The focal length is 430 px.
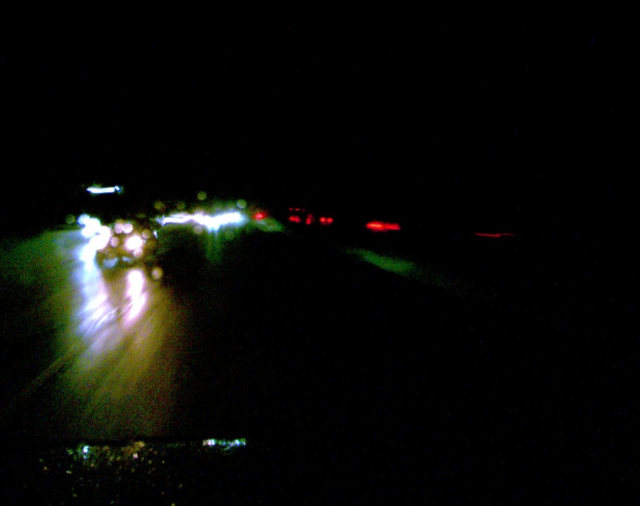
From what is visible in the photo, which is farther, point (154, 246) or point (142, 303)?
point (154, 246)

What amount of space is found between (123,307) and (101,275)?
4621 millimetres

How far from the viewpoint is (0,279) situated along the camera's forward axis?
1061cm

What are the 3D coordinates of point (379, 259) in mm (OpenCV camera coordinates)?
(1222, 137, 9689)

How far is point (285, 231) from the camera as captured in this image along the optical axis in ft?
85.3

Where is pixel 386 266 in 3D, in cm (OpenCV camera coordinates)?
(132, 26, 947)

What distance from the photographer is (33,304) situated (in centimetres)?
767

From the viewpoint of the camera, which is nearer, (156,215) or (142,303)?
(142,303)

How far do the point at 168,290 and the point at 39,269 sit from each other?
6.68m

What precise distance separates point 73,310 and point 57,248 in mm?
16694

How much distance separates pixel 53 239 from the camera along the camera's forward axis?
27935 mm

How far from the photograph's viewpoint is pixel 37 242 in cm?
2586

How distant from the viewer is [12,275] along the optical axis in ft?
37.6

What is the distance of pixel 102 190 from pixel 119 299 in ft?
64.6

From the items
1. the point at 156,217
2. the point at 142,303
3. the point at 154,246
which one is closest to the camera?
the point at 142,303

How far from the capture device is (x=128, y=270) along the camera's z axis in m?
13.0

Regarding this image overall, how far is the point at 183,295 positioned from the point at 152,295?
71cm

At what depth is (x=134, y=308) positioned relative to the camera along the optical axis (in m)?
7.39

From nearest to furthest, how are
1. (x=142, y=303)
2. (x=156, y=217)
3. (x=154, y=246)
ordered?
(x=142, y=303)
(x=154, y=246)
(x=156, y=217)

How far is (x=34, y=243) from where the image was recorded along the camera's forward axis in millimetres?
24859

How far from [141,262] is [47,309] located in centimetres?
643

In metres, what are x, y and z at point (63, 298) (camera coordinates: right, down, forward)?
(-5.24, 0.99, 8.18)
